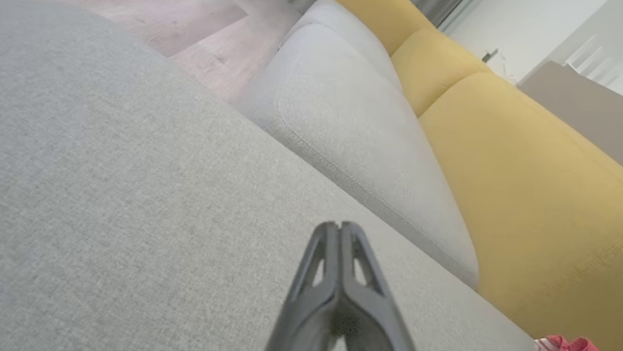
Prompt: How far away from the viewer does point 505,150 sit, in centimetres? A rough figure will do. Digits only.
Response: 107

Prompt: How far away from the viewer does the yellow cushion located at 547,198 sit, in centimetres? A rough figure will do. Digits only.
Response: 84

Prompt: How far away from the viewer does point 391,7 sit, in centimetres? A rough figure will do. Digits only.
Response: 267

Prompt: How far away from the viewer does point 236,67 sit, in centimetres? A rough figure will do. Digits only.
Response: 162

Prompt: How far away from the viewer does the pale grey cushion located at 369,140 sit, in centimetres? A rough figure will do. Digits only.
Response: 77

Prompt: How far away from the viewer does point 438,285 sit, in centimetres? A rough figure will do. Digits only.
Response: 47

